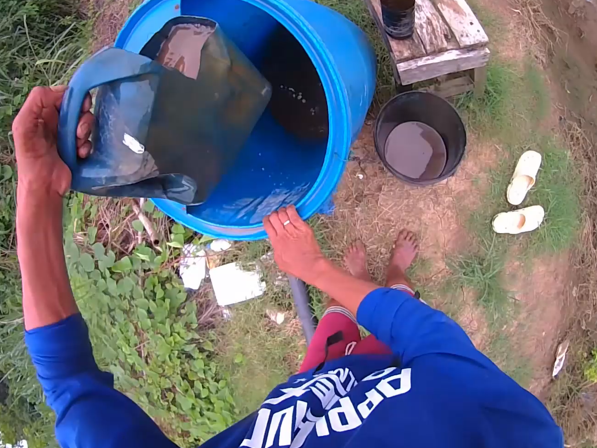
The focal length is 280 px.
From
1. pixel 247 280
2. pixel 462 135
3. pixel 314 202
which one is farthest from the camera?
pixel 247 280

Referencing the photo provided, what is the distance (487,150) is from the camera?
3.367 feet

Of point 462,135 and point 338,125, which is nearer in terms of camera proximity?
point 338,125

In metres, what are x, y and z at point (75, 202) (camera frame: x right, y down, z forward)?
(-1.740, -0.176, 1.695)

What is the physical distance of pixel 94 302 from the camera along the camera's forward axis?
5.290 feet

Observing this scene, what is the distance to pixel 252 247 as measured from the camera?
138.3 centimetres

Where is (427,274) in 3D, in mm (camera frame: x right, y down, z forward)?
(582, 224, 1166)

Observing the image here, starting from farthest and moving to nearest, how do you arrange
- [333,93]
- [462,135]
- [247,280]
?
[247,280] → [462,135] → [333,93]

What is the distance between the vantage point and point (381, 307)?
400 millimetres

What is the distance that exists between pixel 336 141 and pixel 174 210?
1.466ft

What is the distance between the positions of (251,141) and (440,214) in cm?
85.3

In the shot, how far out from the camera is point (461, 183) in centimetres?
108.3

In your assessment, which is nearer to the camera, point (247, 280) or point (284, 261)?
point (284, 261)

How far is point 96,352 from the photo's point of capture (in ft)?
6.909

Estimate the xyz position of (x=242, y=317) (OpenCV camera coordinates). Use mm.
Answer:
(-297, 493, 1416)

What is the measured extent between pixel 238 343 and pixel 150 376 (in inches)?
33.58

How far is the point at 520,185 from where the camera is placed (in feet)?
3.086

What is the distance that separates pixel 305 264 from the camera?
1.729 feet

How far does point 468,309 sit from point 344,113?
1.188m

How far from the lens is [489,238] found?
39.40 inches

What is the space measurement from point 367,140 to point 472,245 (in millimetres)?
682

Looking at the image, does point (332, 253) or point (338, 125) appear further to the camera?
point (332, 253)

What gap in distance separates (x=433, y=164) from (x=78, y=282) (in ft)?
7.825
